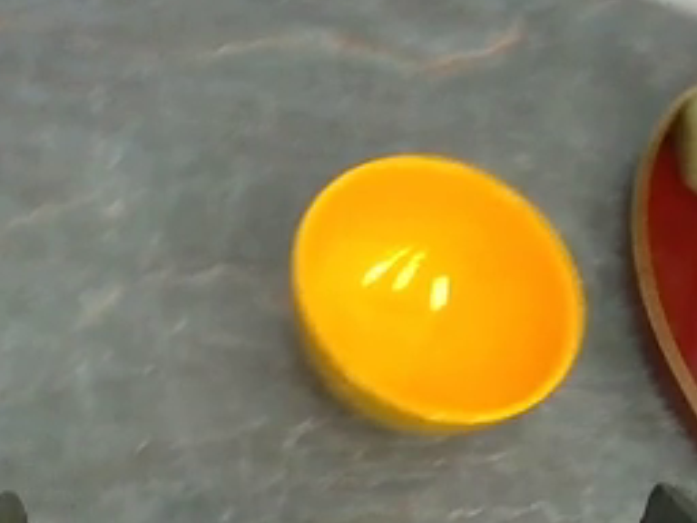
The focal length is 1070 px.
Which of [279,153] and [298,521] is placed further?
[279,153]

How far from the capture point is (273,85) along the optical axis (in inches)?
19.72

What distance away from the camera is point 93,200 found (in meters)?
0.440

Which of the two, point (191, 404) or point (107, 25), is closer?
point (191, 404)

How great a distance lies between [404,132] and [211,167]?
9.7 centimetres

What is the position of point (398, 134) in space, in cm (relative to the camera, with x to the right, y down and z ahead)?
(2.3, -5.8, 50.8)

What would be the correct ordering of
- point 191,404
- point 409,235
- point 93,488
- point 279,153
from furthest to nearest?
point 279,153 > point 409,235 > point 191,404 > point 93,488

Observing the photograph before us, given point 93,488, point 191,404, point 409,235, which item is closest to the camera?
point 93,488

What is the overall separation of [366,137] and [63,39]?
140 mm

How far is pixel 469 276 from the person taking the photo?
0.431 m

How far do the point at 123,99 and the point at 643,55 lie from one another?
28.4cm

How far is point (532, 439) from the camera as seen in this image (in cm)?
43.9

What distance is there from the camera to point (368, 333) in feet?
1.388

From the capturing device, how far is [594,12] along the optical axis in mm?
597

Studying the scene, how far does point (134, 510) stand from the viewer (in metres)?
0.374

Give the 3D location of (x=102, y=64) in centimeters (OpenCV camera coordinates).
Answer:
(-10.8, -8.5, 47.9)

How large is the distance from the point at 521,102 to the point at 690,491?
0.686ft

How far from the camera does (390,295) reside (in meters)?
0.430

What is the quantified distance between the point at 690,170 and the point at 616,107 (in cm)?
5.6

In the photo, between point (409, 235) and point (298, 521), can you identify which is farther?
point (409, 235)

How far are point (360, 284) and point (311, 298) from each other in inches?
1.79

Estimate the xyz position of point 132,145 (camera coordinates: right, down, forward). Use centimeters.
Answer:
(-9.2, -4.8, 46.1)

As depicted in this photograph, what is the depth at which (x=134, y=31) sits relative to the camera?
495mm
